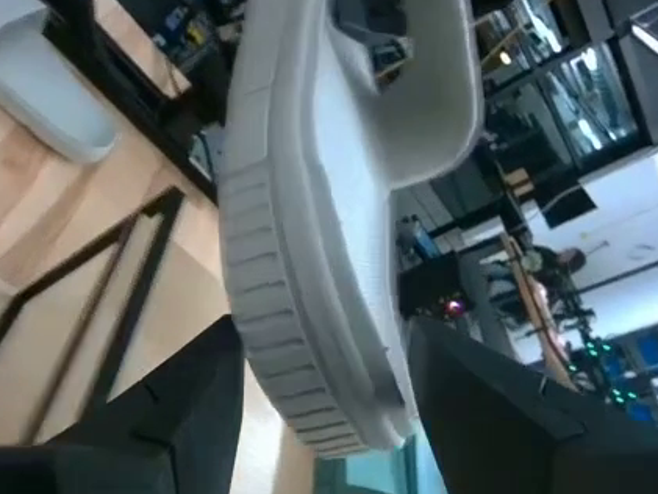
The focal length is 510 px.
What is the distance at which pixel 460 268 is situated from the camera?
3816mm

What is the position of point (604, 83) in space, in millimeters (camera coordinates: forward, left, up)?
(4438, -2310, 1378)

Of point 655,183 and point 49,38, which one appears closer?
point 49,38

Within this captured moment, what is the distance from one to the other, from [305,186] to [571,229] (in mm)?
4873

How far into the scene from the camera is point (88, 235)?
46.1 centimetres

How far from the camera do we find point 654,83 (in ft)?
14.237

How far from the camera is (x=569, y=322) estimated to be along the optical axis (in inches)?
153.86

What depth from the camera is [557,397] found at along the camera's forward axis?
73 mm

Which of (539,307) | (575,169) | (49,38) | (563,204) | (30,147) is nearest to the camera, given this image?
(30,147)

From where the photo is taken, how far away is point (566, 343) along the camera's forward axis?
3710mm

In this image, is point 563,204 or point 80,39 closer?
point 80,39

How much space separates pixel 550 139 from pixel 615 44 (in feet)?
2.870

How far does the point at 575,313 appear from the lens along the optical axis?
3961mm

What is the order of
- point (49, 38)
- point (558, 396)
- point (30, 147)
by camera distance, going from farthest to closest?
point (49, 38) → point (30, 147) → point (558, 396)

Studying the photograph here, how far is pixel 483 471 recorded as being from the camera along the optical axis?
0.080 meters

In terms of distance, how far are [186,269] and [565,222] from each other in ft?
14.187

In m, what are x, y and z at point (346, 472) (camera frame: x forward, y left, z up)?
(0.335, -0.011, -0.149)

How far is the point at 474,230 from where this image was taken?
14.749 feet

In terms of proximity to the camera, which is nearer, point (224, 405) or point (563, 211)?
point (224, 405)

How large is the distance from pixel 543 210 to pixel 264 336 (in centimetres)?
444.5

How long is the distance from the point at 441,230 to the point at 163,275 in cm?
451.3

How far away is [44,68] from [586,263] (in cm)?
469.1

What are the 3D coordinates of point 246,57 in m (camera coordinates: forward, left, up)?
(0.112, 0.019, 0.042)
